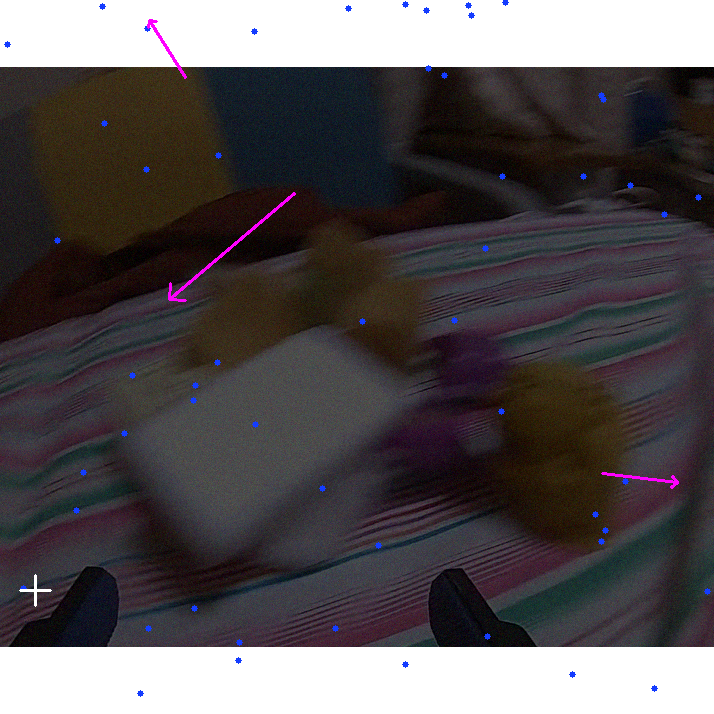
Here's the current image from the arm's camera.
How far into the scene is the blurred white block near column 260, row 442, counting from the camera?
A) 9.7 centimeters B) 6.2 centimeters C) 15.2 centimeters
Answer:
C)
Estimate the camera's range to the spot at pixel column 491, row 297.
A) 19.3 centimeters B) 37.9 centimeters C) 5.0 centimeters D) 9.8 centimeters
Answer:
B)
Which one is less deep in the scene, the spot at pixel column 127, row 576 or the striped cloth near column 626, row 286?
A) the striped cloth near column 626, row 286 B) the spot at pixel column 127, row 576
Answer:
B)
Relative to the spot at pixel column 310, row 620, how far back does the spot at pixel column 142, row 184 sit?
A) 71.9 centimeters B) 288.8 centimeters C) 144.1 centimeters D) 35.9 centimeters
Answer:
A)
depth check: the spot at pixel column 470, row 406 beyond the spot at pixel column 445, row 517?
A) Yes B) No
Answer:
A)
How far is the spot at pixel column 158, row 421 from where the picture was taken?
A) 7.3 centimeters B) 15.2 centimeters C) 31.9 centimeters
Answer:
B)
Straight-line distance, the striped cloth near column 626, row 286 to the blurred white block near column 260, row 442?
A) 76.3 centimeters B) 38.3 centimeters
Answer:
B)
